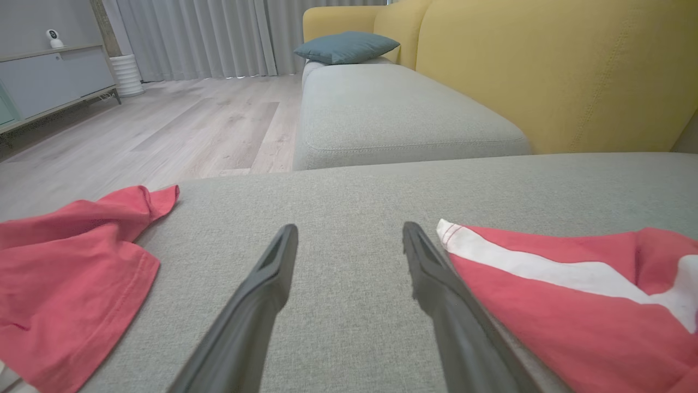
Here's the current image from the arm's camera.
Work out which of the wooden floor seen at (191, 120) and the surface at (471, 197) is closer to the camera.
=> surface at (471, 197)
Work out which of the surface at (557, 379) and the teal pillow seen at (346, 46) is closer to the camera.
=> surface at (557, 379)
Work out which of the surface at (171, 18) and the surface at (533, 224) is closer to the camera.
=> surface at (533, 224)
Work out which of the surface at (528, 313) and the surface at (459, 222) is closer to the camera.
=> surface at (528, 313)
Camera distance of the surface at (368, 315)? [m] Leave out the unit.
=> 0.197
